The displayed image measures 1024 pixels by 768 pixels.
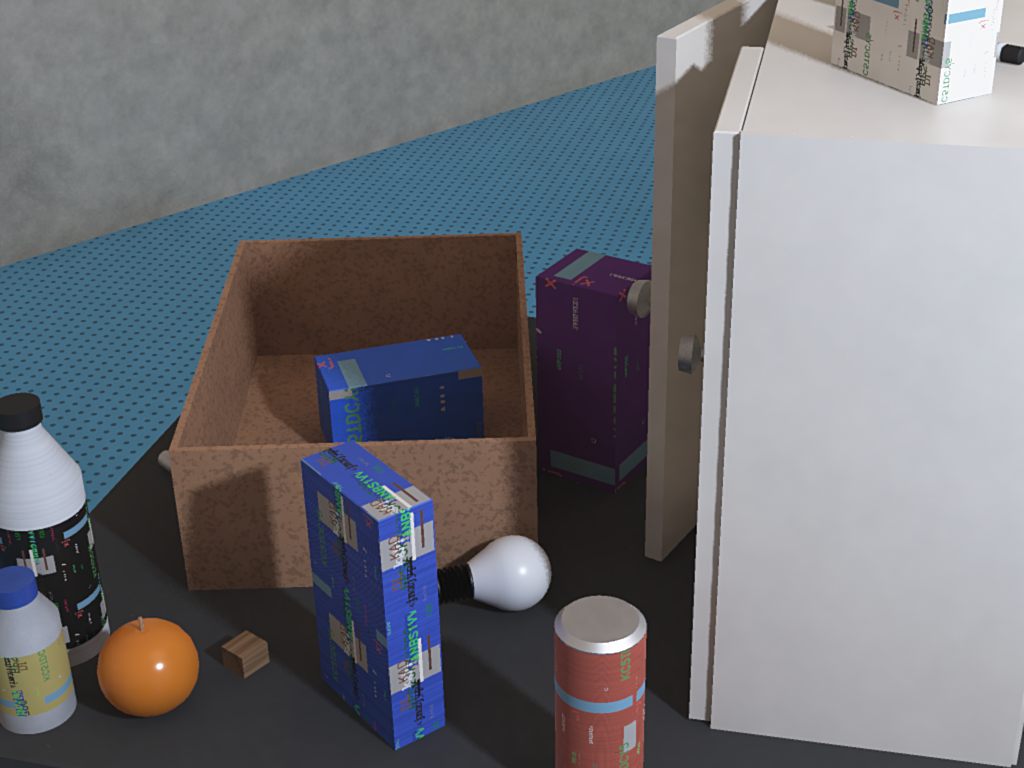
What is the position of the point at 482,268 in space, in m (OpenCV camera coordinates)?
(-0.027, -0.107, 1.442)

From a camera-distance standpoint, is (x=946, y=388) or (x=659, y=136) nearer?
(x=946, y=388)

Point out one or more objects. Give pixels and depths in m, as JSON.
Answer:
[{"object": "bottle", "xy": [31, 657], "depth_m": 0.988}, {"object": "block", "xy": [245, 654], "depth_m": 1.056}]

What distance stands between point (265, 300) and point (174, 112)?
267.4 cm

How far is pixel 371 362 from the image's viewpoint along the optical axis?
4.303 ft

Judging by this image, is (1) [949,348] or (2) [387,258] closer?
(1) [949,348]

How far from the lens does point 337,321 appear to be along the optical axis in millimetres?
1465

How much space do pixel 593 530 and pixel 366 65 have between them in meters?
3.321

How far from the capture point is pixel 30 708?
1.005 m

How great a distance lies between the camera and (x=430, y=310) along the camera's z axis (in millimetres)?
1461

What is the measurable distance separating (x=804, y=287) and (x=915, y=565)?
0.190 meters

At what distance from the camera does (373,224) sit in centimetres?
398.3

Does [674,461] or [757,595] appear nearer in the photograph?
[757,595]

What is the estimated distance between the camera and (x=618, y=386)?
47.73 inches

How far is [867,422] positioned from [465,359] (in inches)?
19.67

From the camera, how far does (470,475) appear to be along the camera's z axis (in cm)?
111.0

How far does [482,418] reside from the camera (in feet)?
4.344

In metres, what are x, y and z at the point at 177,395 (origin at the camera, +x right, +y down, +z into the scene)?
(-0.689, 0.024, 3.194)
